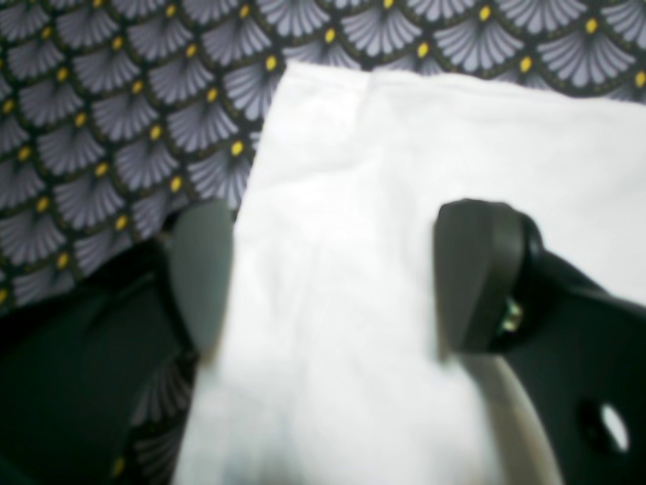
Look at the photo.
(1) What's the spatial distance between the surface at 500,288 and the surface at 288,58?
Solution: About 5.2 in, straight-line.
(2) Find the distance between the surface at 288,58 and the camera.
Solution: 6.3 in or so.
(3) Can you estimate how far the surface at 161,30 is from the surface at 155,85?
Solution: They're about 1.2 in apart.
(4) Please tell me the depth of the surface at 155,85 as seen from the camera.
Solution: I'd estimate 6.7 in.
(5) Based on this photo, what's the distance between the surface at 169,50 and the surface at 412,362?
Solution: About 6.8 in apart.
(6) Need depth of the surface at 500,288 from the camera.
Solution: Approximately 3.0 in.
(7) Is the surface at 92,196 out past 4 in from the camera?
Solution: yep
